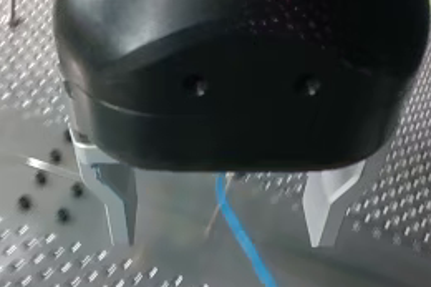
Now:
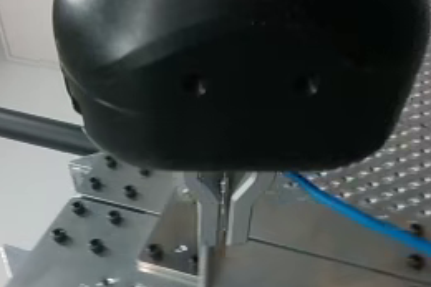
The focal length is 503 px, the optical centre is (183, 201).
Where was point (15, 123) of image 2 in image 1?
out of view
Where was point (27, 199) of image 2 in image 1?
out of view
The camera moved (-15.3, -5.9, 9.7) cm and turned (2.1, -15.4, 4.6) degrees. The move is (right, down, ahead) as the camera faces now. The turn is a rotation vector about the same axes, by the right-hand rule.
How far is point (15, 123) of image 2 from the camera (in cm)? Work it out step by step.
Same point in image 1: out of view, so can't triangulate
Depth by eye ≈ 51.3 cm
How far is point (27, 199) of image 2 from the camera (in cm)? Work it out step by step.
Same point in image 1: out of view, so can't triangulate
Depth by eye ≈ 138.1 cm
